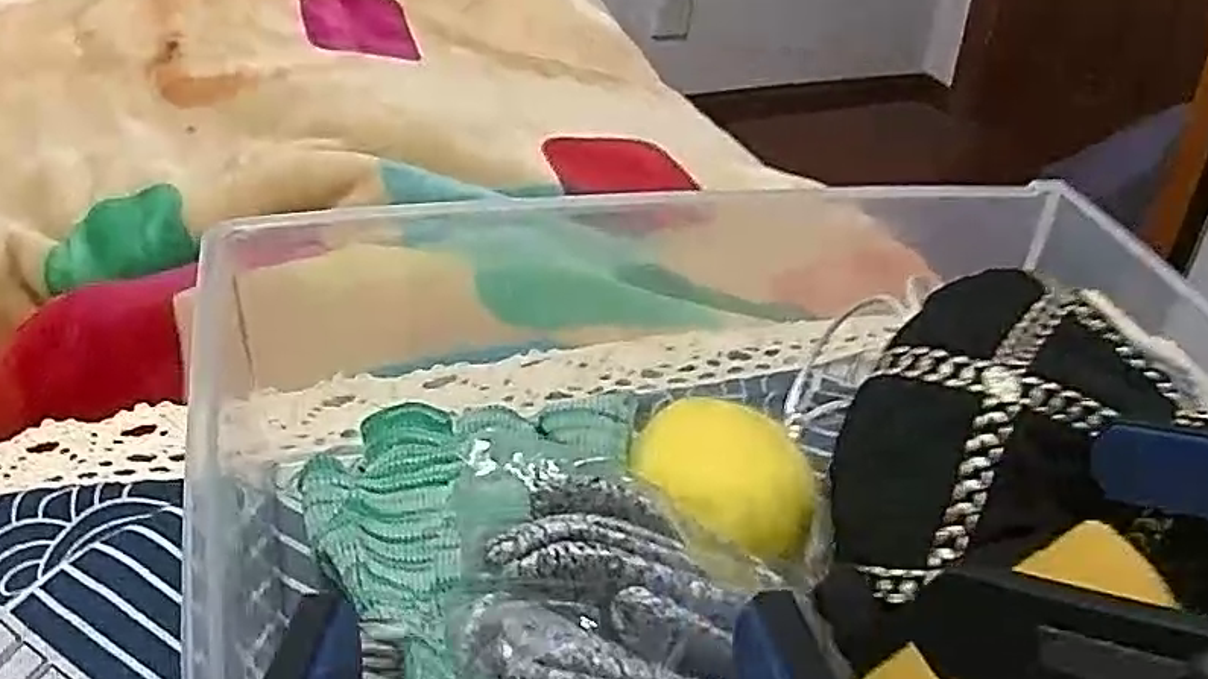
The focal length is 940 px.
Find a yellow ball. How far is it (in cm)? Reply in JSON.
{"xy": [731, 465], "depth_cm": 20.5}
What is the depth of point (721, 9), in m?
1.83
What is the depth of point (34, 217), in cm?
49.4
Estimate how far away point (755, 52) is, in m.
1.95
